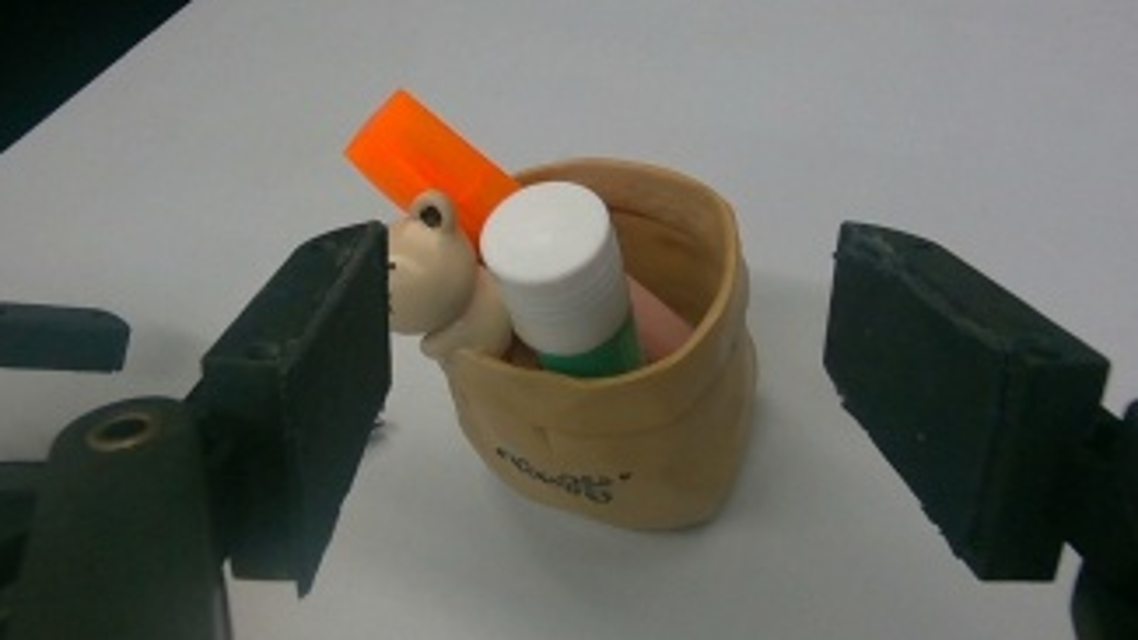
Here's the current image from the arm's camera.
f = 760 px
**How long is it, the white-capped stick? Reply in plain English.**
Somewhere around 4.2cm.

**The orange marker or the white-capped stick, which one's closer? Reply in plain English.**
The nearer one is the white-capped stick.

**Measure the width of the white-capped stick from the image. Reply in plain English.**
2.3cm or so.

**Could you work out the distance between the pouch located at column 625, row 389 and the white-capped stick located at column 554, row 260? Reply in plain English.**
Estimated: 3.3cm.

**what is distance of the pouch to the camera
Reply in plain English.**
I'd say 15.3cm.

